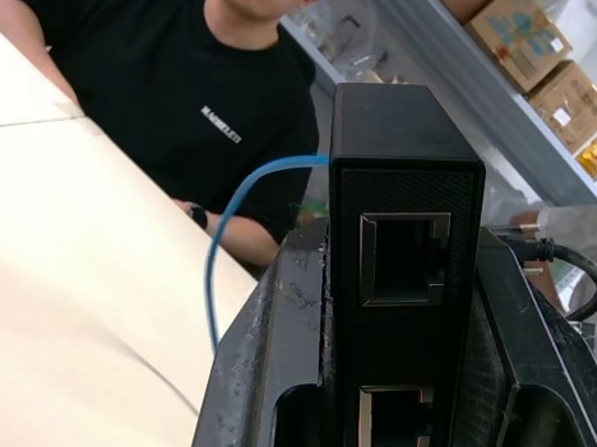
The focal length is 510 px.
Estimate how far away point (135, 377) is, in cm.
33.0
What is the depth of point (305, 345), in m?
0.06
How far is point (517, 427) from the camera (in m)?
0.06
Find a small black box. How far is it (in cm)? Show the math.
Pixel: (407, 176)
Edge pixels: (331, 282), (471, 282)
Apparent span = 471 − 331 = 140 px
Actual span ≈ 2.0 cm
Depth = focal length × actual span ÷ apparent span = 510 × 2.0 ÷ 140 = 7.3 cm
